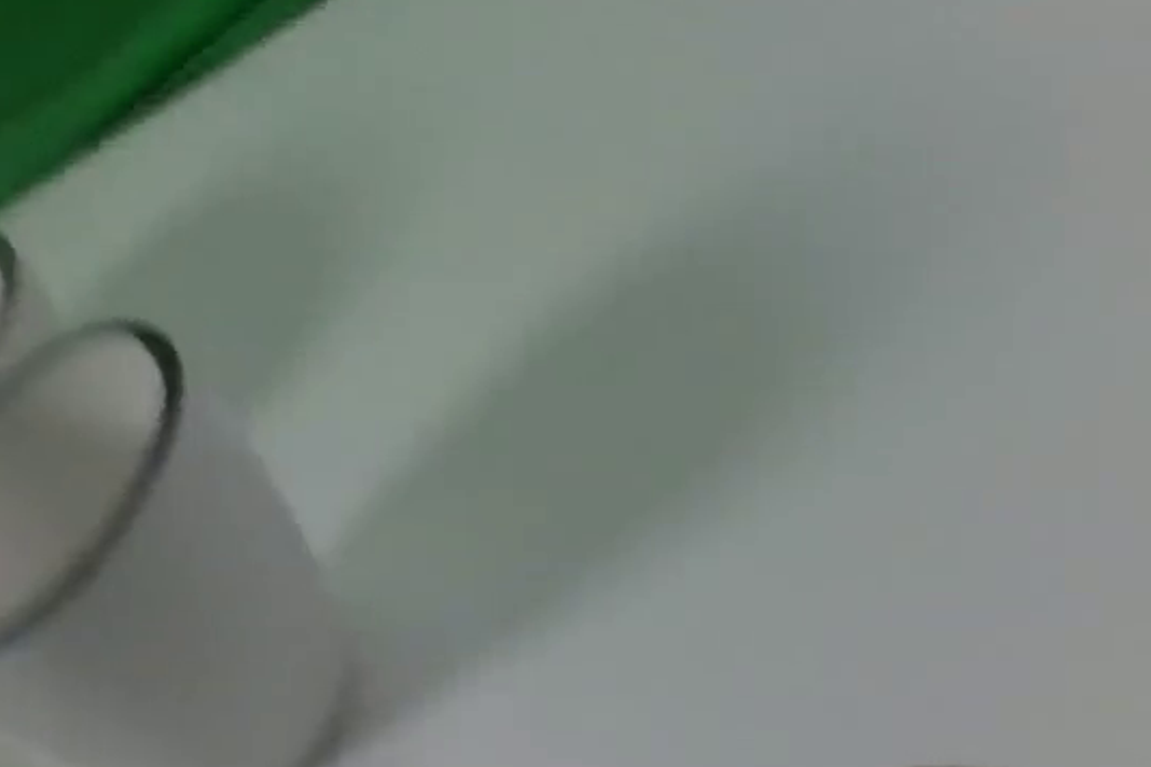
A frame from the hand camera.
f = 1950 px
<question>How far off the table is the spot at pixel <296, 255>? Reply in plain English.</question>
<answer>Relative to the table, the height of the spot at pixel <296, 255> is 0.0 in.</answer>
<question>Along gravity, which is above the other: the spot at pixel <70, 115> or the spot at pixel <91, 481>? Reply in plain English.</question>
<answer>The one that's higher is the spot at pixel <91, 481>.</answer>
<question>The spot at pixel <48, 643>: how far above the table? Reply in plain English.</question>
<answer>Measured up from the table, the spot at pixel <48, 643> is at 2.6 in.</answer>
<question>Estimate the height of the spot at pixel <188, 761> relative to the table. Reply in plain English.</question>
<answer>The spot at pixel <188, 761> is 0.8 in above the table.</answer>
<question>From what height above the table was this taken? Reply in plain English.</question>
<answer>The lens's height over the table is 9.6 in.</answer>
